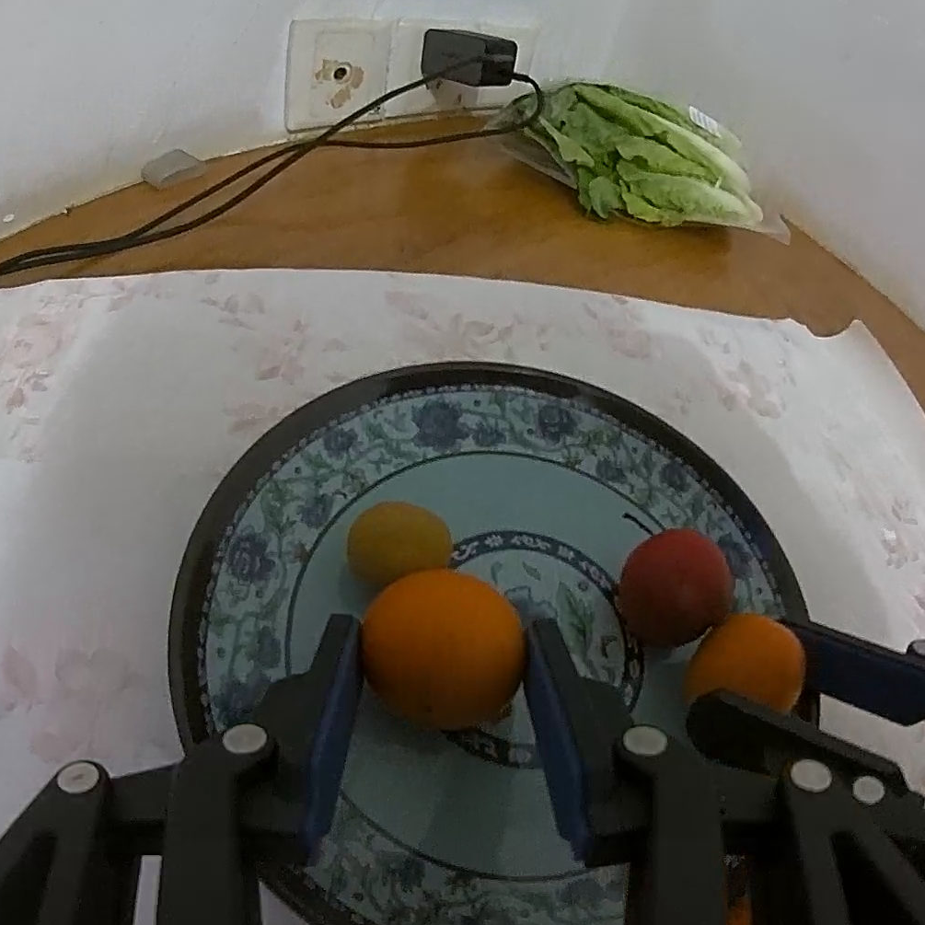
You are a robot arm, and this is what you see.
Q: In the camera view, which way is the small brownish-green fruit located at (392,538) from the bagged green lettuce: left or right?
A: left
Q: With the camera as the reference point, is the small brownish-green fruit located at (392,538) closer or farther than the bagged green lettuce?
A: closer
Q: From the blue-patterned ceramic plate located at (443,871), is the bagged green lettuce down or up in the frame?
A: up
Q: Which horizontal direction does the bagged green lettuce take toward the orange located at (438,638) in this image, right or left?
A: left
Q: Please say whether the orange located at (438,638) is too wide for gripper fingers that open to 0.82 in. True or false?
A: true
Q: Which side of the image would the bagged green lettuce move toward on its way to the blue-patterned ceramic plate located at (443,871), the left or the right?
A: left
